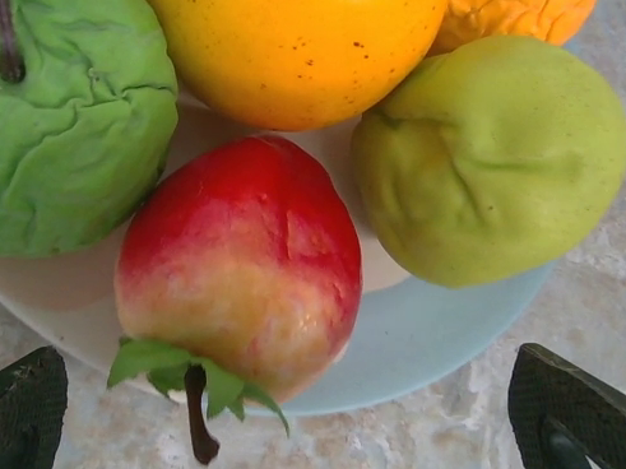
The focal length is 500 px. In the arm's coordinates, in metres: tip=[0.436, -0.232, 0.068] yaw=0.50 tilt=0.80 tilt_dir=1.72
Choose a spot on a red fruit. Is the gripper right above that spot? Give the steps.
Red fruit: pixel (242, 263)
Going straight down, the gripper lands at: (273, 369)
Error right in the picture: about -0.008 m
Error up in the picture: about 0.021 m
Picture right, in the arm's axes = (cos(yaw), sin(yaw)) = (cos(0.50), sin(0.50)) = (0.878, 0.479)
Picture up, in the arm's axes = (-sin(yaw), cos(yaw)) = (-0.479, 0.878)
Move = error right * picture right + error up * picture up = -0.008 * (0.878, 0.479) + 0.021 * (-0.479, 0.878) = (-0.017, 0.015) m
New position = tip + move = (0.436, -0.232) + (-0.017, 0.015) = (0.419, -0.217) m
Distance to move = sqrt((-0.017)^2 + 0.015^2) = 0.023 m
Lined up (within 0.02 m)? 0.023 >= 0.02, so no
